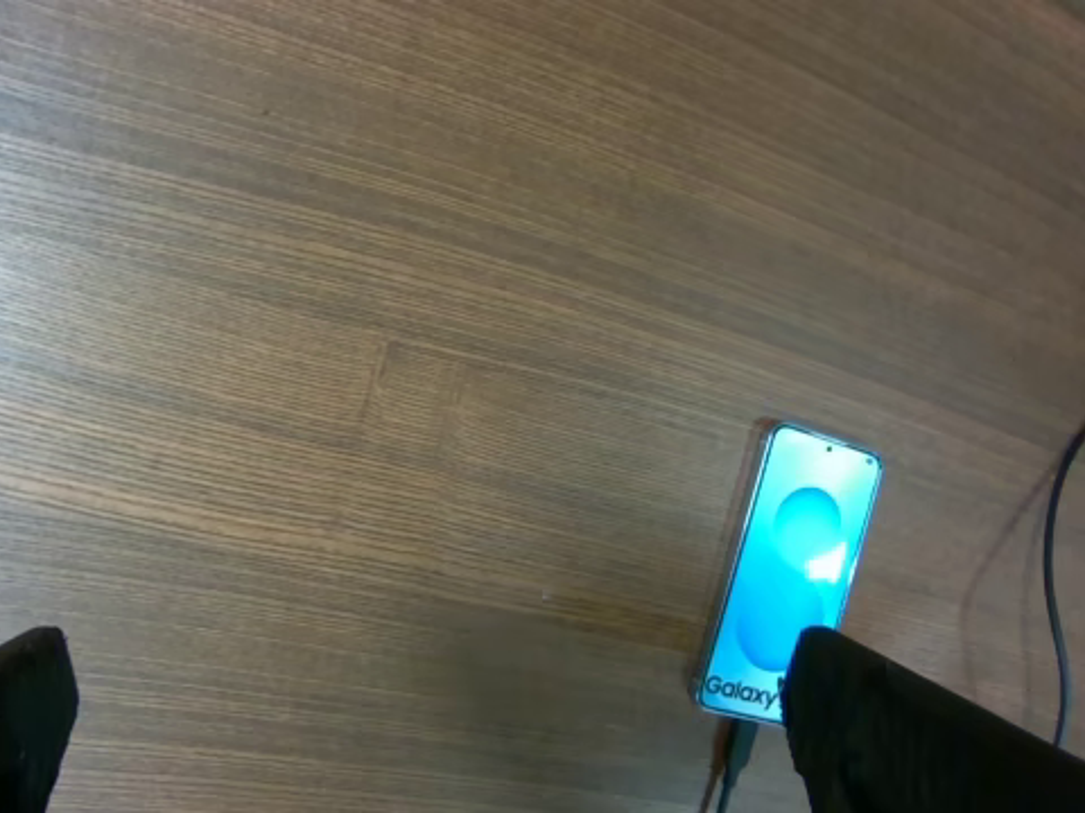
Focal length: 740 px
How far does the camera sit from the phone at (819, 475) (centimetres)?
36.7 centimetres

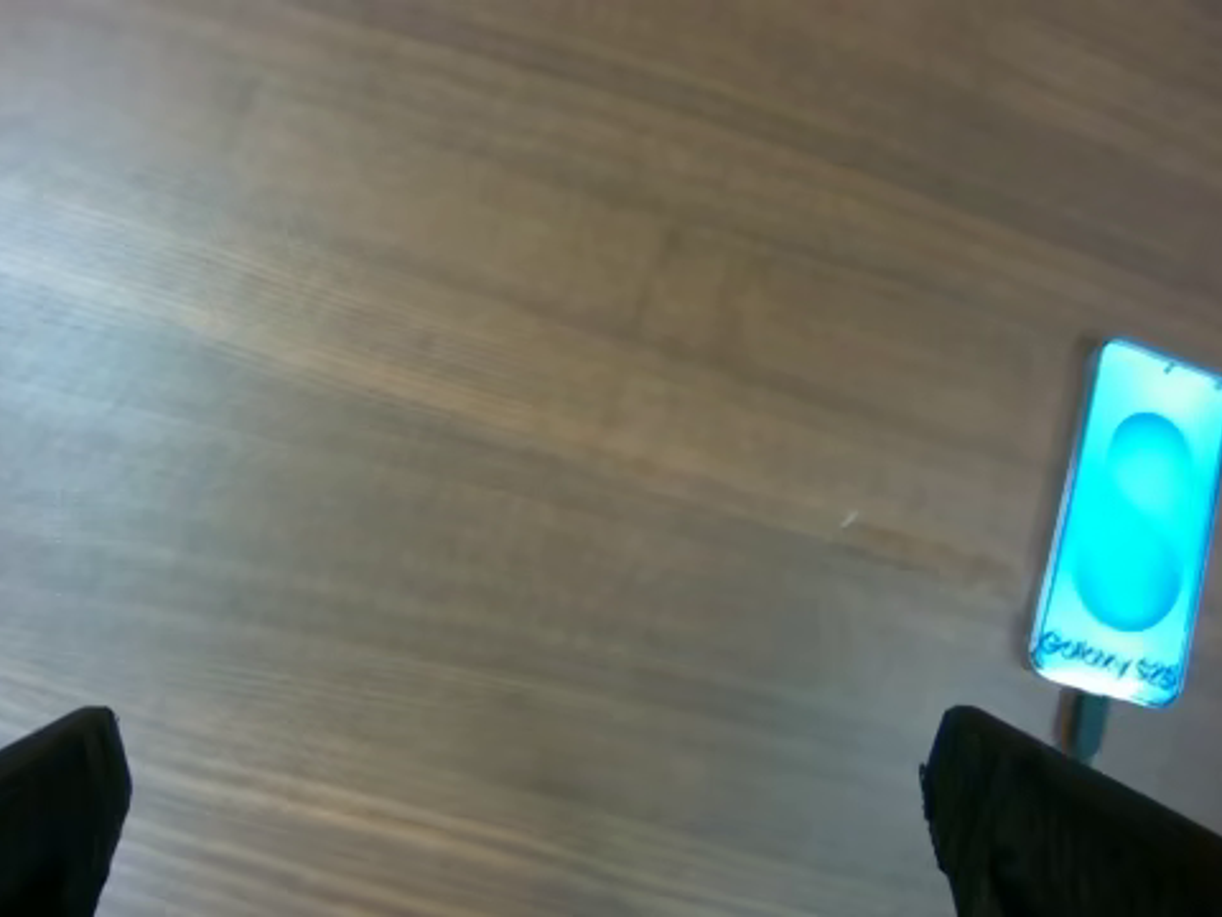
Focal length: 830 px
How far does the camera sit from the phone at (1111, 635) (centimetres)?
34.2 centimetres

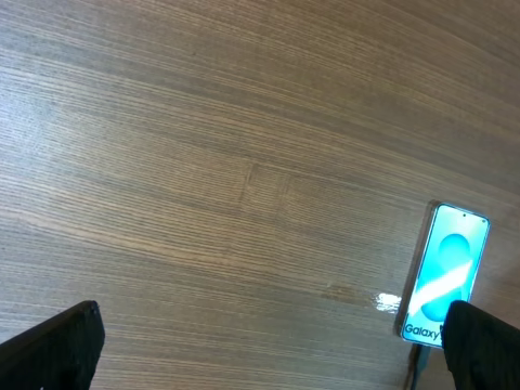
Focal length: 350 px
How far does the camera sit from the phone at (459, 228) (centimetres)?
36.7 centimetres

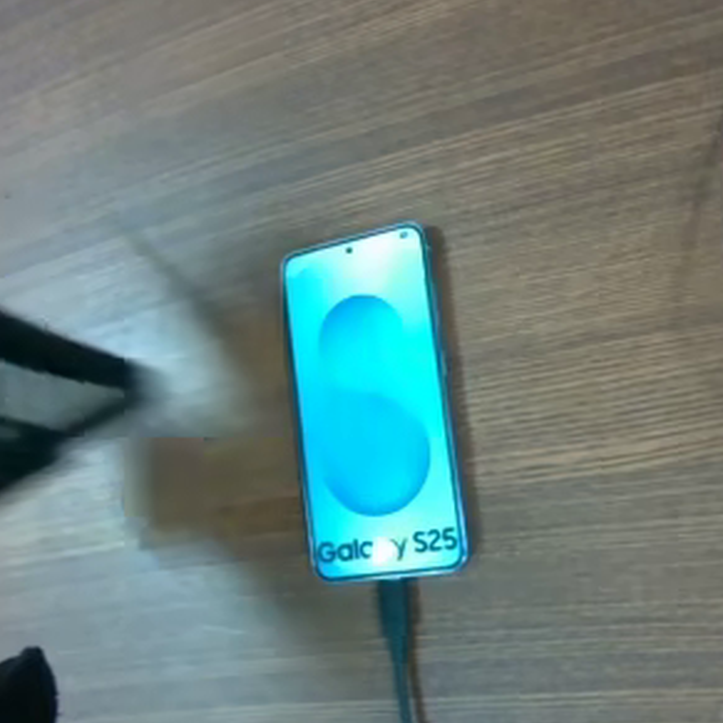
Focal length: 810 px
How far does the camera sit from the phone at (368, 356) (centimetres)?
34.5 centimetres

